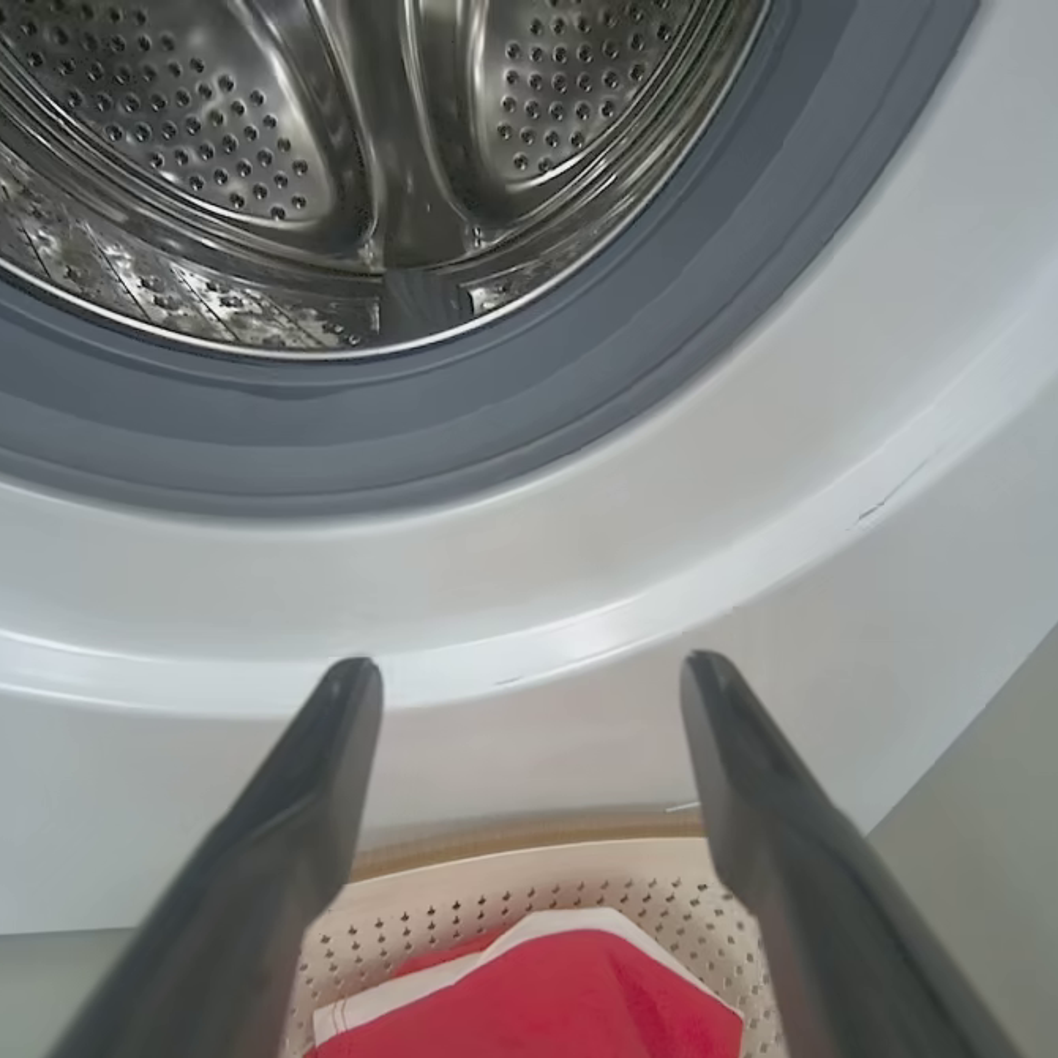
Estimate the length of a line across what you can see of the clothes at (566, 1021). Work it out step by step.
Physical span ≈ 19.7 cm
Edge pixels: (313, 1021), (742, 1021)
Apparent span = 742 − 313 = 429 px
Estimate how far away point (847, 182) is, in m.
0.189
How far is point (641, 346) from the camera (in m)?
0.214
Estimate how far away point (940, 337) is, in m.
0.223
